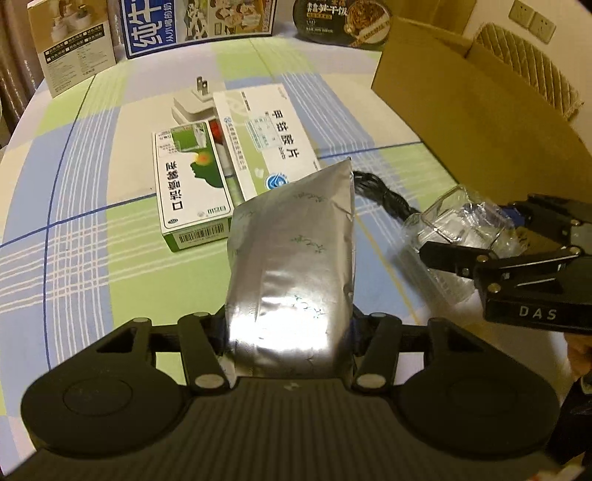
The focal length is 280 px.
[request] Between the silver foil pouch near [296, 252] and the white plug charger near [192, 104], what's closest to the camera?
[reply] Going with the silver foil pouch.
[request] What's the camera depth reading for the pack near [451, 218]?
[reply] I'd estimate 16.7 centimeters.
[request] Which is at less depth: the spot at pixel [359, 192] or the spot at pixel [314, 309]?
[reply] Pretty sure it's the spot at pixel [314, 309].
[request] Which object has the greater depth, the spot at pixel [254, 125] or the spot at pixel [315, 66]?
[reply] I think the spot at pixel [315, 66].
